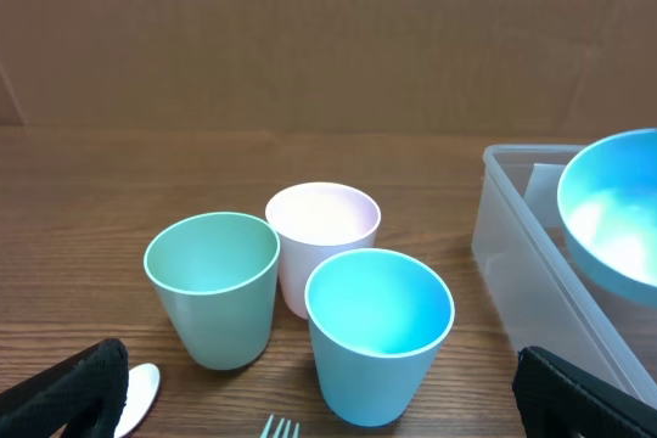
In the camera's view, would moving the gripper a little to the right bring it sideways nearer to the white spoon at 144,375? No
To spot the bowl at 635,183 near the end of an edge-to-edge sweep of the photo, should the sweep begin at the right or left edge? Left
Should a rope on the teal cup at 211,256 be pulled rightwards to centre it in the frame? Yes
